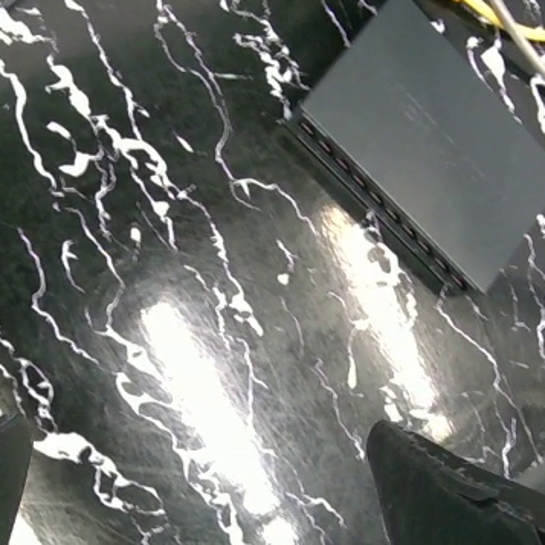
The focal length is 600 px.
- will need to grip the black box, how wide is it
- 10.5 cm
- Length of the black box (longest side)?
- 15.7 cm
